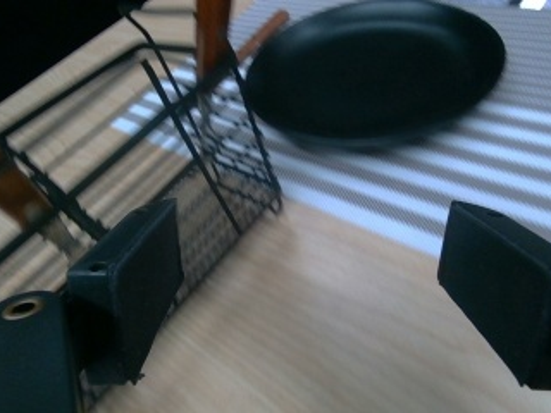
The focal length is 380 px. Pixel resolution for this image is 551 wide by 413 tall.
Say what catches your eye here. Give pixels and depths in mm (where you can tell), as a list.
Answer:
- black wire basket (193, 162)
- black pan (377, 66): 337 mm
- striped mat (544, 155): 252 mm

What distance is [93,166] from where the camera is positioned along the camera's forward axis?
1.167ft

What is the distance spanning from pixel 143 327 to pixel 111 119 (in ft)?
1.164

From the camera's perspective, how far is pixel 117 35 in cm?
53.2

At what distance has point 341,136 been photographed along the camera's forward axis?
26.8cm

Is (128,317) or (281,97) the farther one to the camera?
(281,97)

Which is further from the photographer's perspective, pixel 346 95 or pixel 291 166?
pixel 346 95

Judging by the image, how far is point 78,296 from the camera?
66 mm

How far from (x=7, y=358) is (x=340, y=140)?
0.235 metres

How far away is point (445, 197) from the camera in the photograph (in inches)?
9.83

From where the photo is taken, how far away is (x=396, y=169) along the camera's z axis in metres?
0.273

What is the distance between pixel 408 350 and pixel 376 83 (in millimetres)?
223

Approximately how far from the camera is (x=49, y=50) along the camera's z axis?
40.24 inches

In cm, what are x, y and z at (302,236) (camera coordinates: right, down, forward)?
(1.8, 2.1, 25.5)

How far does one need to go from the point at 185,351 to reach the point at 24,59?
108.4 centimetres

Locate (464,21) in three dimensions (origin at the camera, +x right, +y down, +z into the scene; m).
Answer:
(0.165, -0.162, 0.327)

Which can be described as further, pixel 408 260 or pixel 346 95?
pixel 346 95

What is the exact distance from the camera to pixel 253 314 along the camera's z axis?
0.229 metres
